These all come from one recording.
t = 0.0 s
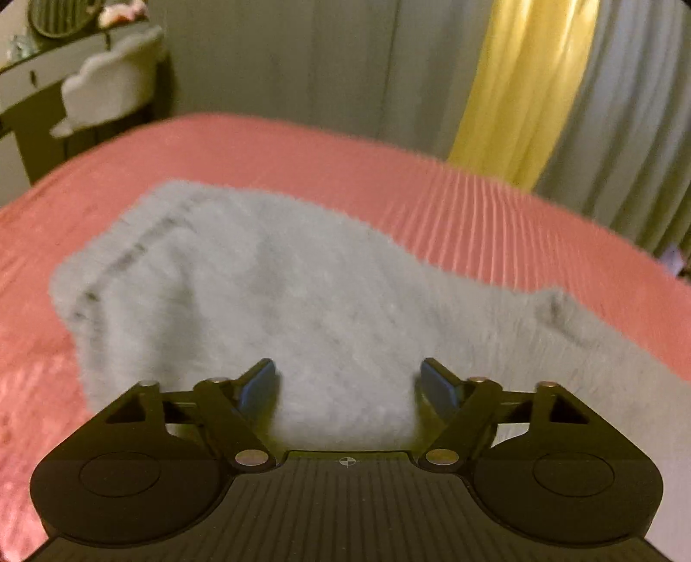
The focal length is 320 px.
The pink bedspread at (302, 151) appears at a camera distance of 17 in.
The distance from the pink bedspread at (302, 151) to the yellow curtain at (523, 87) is 29 in.
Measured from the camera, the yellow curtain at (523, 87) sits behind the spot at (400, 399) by 22 in.
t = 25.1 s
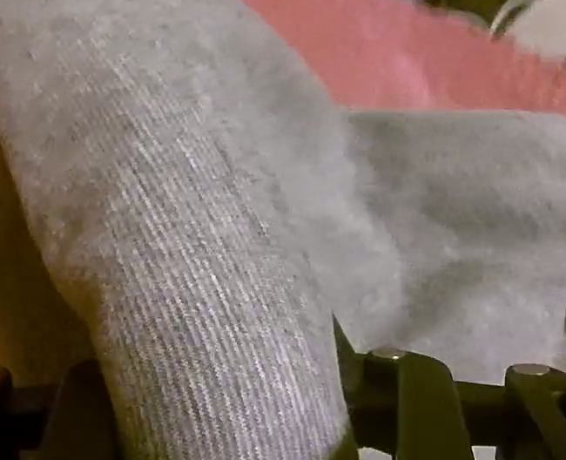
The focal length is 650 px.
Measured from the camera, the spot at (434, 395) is 4 in away.
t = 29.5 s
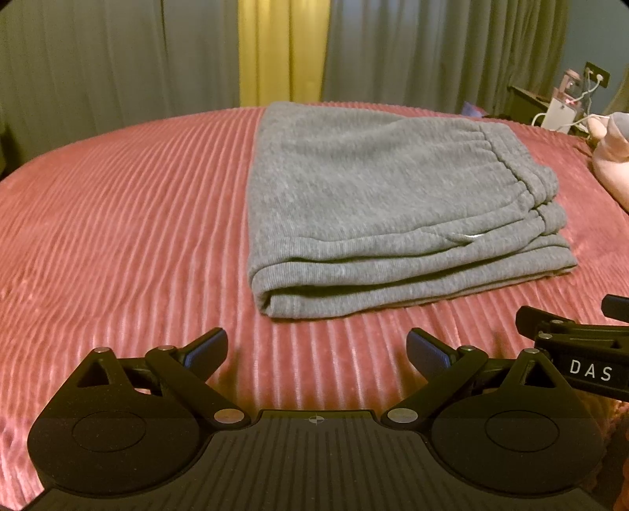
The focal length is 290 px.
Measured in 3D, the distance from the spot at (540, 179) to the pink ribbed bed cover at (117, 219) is 17 in.
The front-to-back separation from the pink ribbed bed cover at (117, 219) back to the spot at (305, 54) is 22 in.
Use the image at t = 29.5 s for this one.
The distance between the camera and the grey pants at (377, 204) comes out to 9 in.
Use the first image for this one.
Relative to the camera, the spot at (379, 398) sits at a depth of 6 in.
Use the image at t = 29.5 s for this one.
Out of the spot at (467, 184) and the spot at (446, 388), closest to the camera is the spot at (446, 388).
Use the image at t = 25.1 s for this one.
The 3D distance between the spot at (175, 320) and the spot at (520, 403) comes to 2 in.
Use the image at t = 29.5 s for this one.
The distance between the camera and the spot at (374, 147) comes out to 11 in.
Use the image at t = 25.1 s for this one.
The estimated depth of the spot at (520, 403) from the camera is 4 in.
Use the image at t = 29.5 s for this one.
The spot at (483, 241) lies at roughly 8 in from the camera.
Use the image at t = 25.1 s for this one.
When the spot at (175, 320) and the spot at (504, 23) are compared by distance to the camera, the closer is the spot at (175, 320).
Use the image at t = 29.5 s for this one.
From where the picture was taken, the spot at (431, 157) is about 10 in away.
